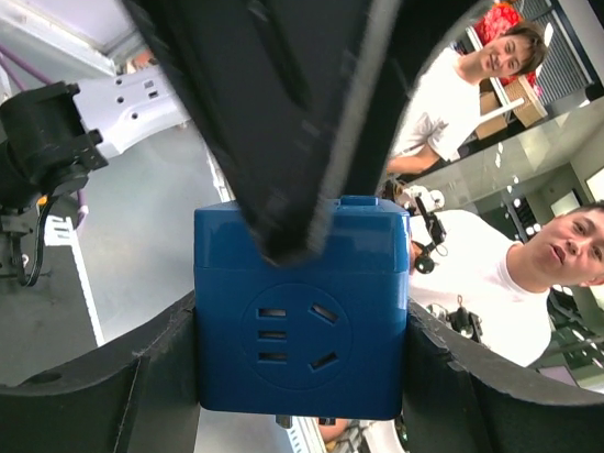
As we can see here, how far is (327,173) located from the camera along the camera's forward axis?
3.65 inches

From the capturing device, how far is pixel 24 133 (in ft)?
1.241

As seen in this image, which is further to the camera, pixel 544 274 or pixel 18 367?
pixel 544 274

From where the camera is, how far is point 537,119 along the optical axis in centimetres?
353.4

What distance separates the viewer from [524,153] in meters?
3.921

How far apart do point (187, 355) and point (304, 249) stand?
0.143ft

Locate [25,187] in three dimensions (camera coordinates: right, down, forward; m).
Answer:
(-0.271, -0.038, 0.422)

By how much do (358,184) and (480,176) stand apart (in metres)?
4.243

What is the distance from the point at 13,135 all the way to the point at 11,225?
0.104 metres

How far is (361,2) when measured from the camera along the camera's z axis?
0.085 metres

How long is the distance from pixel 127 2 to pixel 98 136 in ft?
1.100

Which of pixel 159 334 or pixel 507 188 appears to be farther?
pixel 507 188

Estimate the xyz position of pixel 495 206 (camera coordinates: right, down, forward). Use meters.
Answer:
(2.071, -0.215, 4.534)

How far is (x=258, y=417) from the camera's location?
2.278 ft

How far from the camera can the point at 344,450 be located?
0.875 metres

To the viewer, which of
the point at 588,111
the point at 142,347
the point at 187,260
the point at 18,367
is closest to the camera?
the point at 142,347

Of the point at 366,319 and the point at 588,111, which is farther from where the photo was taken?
the point at 588,111

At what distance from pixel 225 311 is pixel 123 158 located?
60.8 cm

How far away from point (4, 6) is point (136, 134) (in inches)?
13.73

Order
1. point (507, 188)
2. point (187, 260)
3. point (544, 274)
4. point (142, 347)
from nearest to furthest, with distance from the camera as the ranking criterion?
point (142, 347) → point (187, 260) → point (544, 274) → point (507, 188)

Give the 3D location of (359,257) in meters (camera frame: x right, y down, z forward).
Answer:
(0.015, 0.008, 0.112)

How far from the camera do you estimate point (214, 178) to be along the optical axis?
884 millimetres

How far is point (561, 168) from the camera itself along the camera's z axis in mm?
4332
